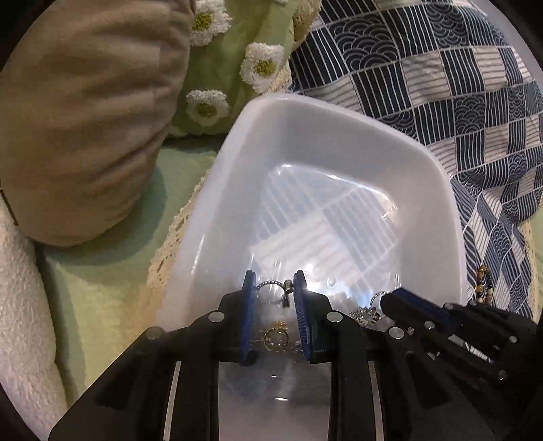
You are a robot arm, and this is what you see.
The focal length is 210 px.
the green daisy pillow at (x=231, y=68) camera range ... 13.2 centimeters
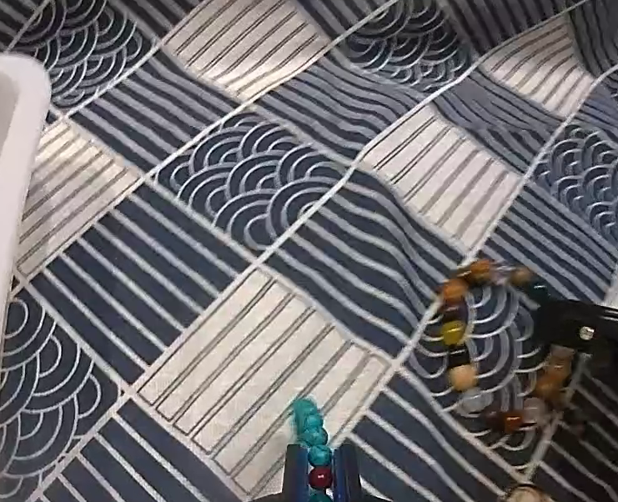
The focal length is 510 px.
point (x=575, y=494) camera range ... 17.5 centimeters
